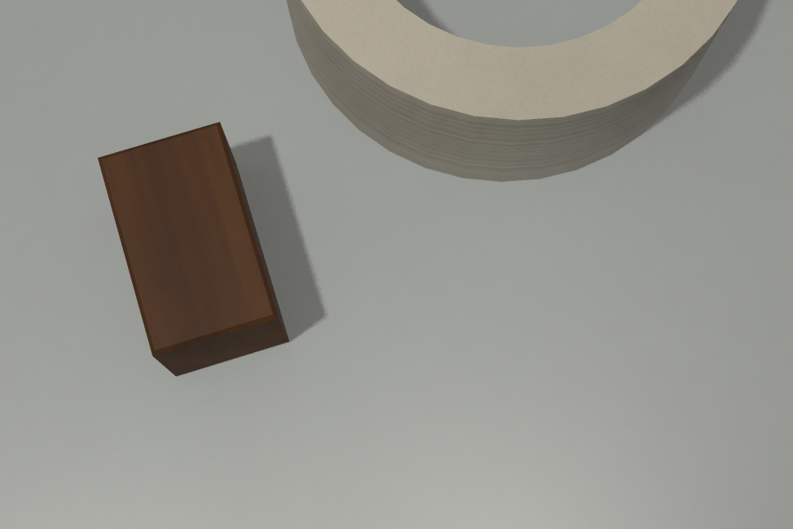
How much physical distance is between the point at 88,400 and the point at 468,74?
0.118m

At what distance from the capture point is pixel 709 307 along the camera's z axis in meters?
0.332

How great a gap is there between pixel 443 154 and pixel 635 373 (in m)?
0.069

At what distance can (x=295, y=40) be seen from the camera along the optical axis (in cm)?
34.6

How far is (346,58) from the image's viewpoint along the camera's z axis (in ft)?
0.976

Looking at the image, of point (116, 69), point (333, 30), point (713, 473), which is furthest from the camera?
point (116, 69)

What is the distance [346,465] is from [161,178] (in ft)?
0.261

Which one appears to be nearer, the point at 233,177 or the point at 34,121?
the point at 233,177

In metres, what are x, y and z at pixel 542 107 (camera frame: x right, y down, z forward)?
(0.031, -0.033, 0.292)

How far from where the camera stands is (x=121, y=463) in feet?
1.063

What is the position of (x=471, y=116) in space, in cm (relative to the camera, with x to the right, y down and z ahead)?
(1.6, -3.1, 29.2)

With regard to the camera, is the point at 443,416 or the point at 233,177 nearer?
the point at 233,177

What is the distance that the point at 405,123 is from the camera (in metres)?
0.313

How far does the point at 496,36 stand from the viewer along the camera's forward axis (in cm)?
34.7

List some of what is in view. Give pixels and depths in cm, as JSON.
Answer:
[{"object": "block", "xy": [192, 250], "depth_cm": 29.9}]

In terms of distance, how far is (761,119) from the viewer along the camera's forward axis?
1.122 ft

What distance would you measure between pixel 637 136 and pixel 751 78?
0.033 m

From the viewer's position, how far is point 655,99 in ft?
1.019
